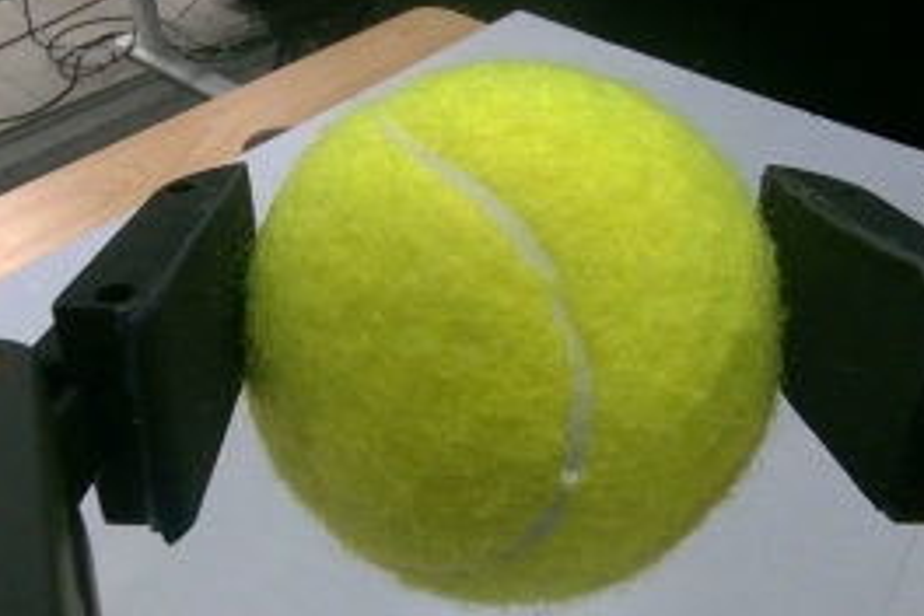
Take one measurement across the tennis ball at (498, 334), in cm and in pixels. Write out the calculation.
True size ≈ 6.6 cm
Endpoints: (250, 334), (778, 334)
Size in pixels = 778 − 250 = 528 px
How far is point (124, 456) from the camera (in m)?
0.080
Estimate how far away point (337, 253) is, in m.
0.087
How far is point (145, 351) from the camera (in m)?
0.076
